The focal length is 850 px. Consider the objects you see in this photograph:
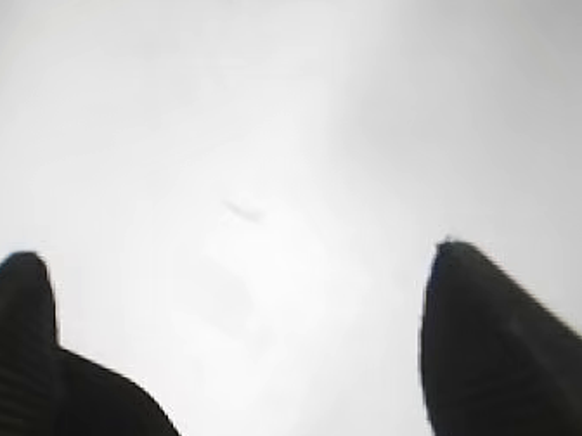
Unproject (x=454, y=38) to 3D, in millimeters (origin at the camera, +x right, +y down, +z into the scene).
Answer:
(62, -68, 319)

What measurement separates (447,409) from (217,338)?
25.7 cm

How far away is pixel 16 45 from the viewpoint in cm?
36.2

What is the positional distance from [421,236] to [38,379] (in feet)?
0.781

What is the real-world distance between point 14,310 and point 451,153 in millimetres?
248

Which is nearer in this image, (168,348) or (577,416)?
(577,416)

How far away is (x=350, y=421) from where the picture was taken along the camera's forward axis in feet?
1.179

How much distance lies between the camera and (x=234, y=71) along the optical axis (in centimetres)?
34.1

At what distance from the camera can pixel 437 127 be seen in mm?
328

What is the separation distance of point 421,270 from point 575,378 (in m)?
0.253

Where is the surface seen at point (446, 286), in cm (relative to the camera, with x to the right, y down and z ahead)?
(2.0, 0.9, 11.2)

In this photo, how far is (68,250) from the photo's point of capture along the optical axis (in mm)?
374

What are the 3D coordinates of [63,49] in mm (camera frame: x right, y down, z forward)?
(-98, -72, 357)

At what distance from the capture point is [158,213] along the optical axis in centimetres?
36.1

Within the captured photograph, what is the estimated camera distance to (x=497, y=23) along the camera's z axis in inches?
12.39

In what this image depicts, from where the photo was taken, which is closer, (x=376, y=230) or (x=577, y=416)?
(x=577, y=416)

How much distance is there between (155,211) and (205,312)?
0.156 feet

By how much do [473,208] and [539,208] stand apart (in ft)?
0.078

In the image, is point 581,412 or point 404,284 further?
point 404,284

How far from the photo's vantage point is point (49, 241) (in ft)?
1.231

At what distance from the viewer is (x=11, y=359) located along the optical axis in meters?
0.102
